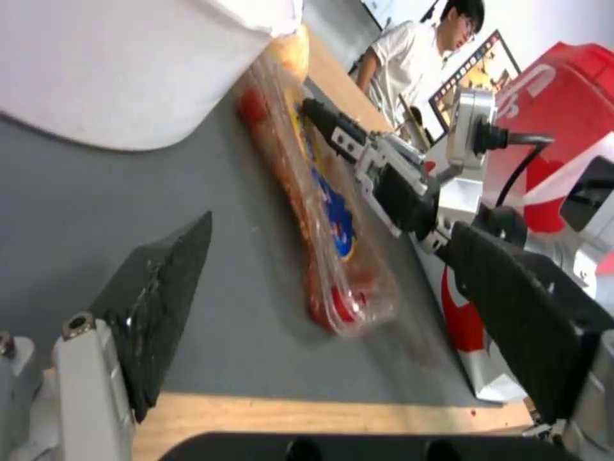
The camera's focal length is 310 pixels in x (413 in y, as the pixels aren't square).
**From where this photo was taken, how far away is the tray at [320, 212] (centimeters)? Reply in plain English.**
Relative to the camera, the tray at [320, 212] sits at a depth of 22.8 cm.

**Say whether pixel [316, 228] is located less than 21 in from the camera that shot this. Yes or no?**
Yes.

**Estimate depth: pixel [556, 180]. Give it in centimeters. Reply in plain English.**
Pixel [556, 180] appears at a camera distance of 32.4 cm.

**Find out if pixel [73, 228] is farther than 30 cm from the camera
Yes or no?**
No.

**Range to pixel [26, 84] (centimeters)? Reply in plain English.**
Looking through the camera, pixel [26, 84] is about 12.3 cm away.

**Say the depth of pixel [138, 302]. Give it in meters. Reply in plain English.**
The z-distance from the camera to pixel [138, 302] is 0.079 m.

